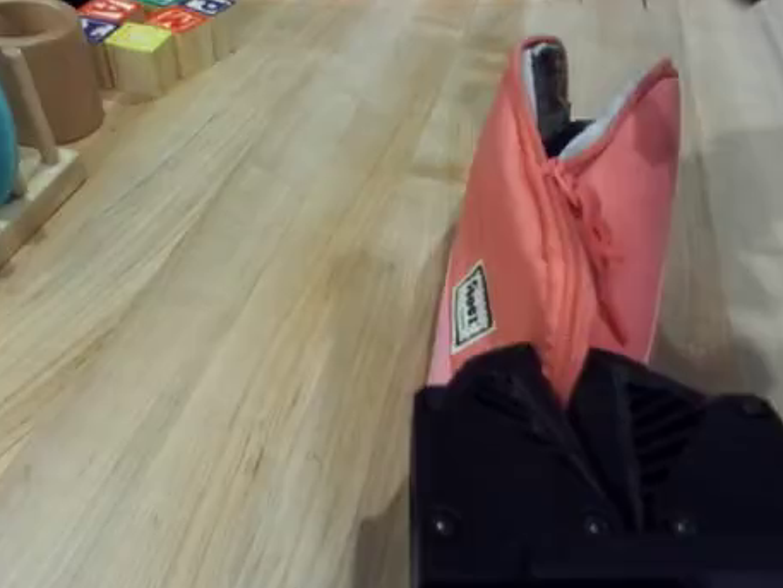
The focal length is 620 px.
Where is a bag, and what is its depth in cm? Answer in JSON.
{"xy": [559, 222], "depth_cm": 21.2}
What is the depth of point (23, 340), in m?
0.257
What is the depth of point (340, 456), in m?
0.239
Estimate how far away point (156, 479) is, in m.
0.225
